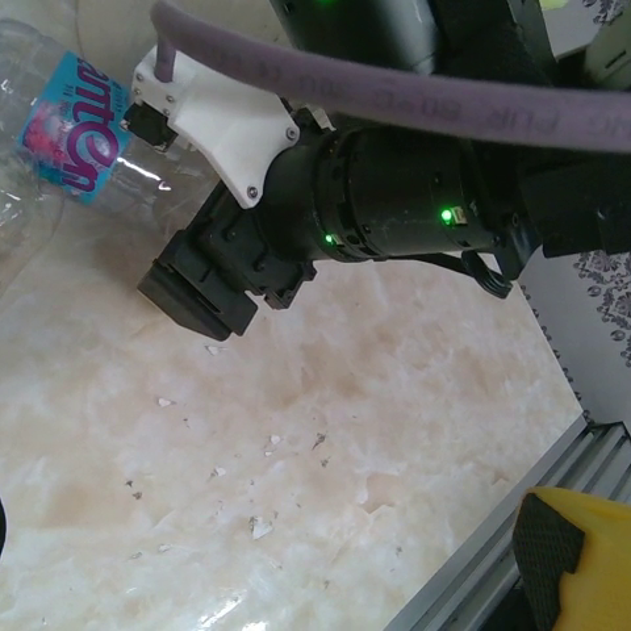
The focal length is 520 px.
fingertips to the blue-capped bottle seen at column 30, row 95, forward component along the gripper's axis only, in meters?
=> 0.218 meters
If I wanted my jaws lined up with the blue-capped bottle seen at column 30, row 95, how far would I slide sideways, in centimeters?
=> Left: 11.8 centimeters
